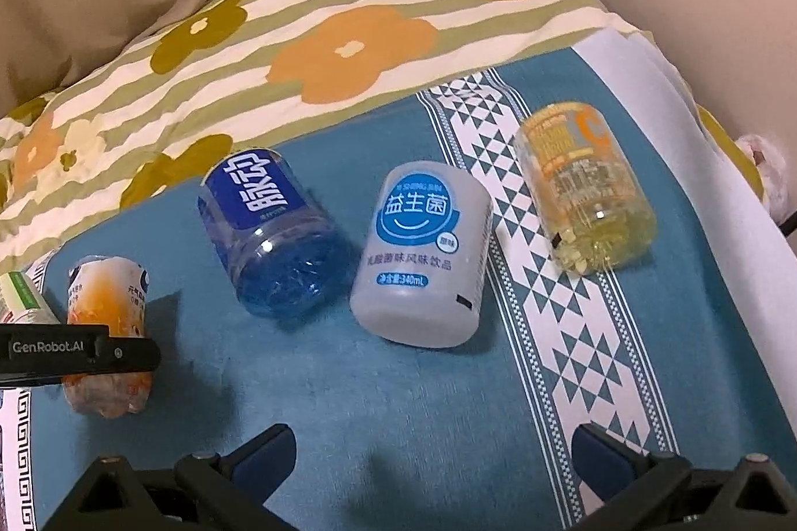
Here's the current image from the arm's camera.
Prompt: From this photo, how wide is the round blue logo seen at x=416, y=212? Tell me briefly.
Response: Something like 3.4 cm.

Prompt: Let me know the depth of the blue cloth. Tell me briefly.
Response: It's roughly 21.0 cm from the lens.

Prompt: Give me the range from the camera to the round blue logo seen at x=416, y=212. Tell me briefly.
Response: That's 18.7 cm.

